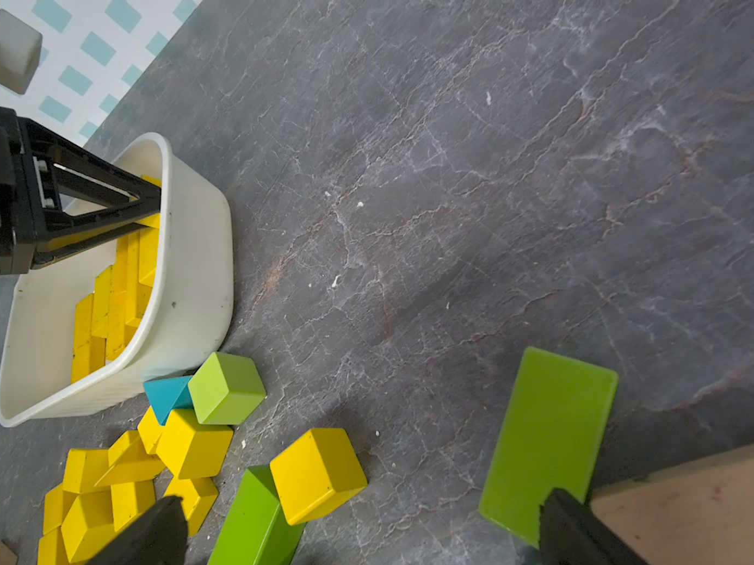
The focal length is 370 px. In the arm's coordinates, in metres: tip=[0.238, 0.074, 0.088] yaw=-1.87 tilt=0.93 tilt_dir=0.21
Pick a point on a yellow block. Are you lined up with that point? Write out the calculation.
Yellow block: at (317, 472)
Where the gripper would land, going straight down: (459, 493)
Error right in the picture ≈ -0.054 m
Error up in the picture ≈ 0.006 m
Picture right, in the arm's axes = (cos(yaw), sin(yaw)) = (cos(-1.87), sin(-1.87)) = (-0.295, -0.956)
Picture up, in the arm's axes = (-sin(yaw), cos(yaw)) = (0.956, -0.295)
Move = error right · picture right + error up · picture up = -0.054 · (-0.295, -0.956) + 0.006 · (0.956, -0.295) = (0.022, 0.050) m
New position = tip + move = (0.238, 0.074) + (0.022, 0.050) = (0.260, 0.124) m
Distance to move = √(0.022² + 0.050²) = 0.055 m
Lined up (within 0.02 m)? 0.055 ≥ 0.02, so no
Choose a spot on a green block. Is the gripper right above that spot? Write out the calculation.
Green block: at (564, 390)
Where the gripper would land, going straight down: (459, 493)
Error right in the picture ≈ 0.048 m
Error up in the picture ≈ 0.035 m
Picture right, in the arm's axes = (cos(yaw), sin(yaw)) = (cos(-1.87), sin(-1.87)) = (-0.295, -0.956)
Picture up, in the arm's axes = (-sin(yaw), cos(yaw)) = (0.956, -0.295)
Move = error right · picture right + error up · picture up = 0.048 · (-0.295, -0.956) + 0.035 · (0.956, -0.295) = (0.019, -0.056) m
New position = tip + move = (0.238, 0.074) + (0.019, -0.056) = (0.257, 0.018) m
Distance to move = √(0.019² + (-0.056)²) = 0.059 m
Lined up (within 0.02 m)? 0.059 ≥ 0.02, so no
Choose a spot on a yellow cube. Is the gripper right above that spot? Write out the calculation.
Yellow cube: at (198, 492)
Where the gripper would land, going straight down: (459, 493)
Error right in the picture ≈ -0.158 m
Error up in the picture ≈ -0.010 m
Picture right, in the arm's axes = (cos(yaw), sin(yaw)) = (cos(-1.87), sin(-1.87)) = (-0.295, -0.956)
Picture up, in the arm's axes = (-sin(yaw), cos(yaw)) = (0.956, -0.295)
Move = error right · picture right + error up · picture up = -0.158 · (-0.295, -0.956) + (-0.010) · (0.956, -0.295) = (0.037, 0.154) m
New position = tip + move = (0.238, 0.074) + (0.037, 0.154) = (0.275, 0.228) m
Distance to move = √(0.037² + 0.154²) = 0.158 m
Lined up (within 0.02 m)? 0.158 ≥ 0.02, so no
